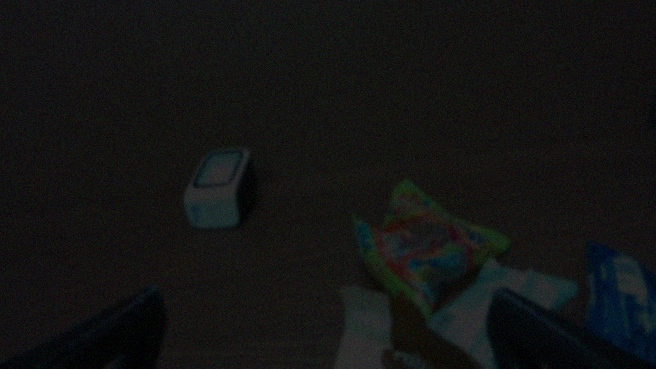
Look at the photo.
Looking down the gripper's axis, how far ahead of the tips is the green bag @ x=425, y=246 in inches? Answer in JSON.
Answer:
{"value_in": 7.7}
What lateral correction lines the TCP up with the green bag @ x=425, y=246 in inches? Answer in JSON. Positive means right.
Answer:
{"right_in": 3.8}
